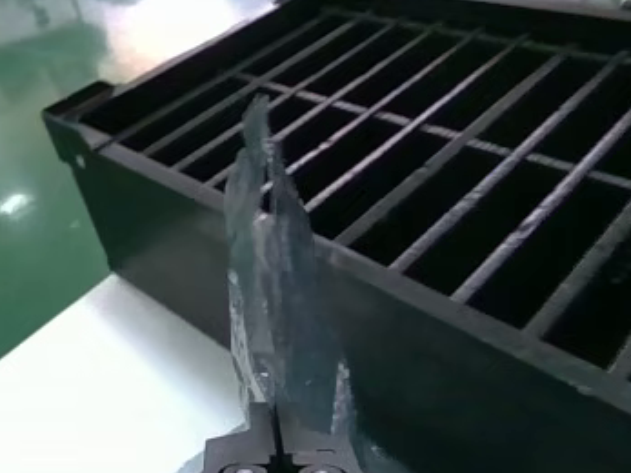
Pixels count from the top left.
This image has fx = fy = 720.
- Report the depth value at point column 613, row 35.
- 523 mm.
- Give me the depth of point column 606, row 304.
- 386 mm.
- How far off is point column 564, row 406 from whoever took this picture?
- 302 mm.
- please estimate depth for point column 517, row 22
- 564 mm.
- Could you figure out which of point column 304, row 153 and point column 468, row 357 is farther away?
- Point column 304, row 153.
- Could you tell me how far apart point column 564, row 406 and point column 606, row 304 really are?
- 104 mm.
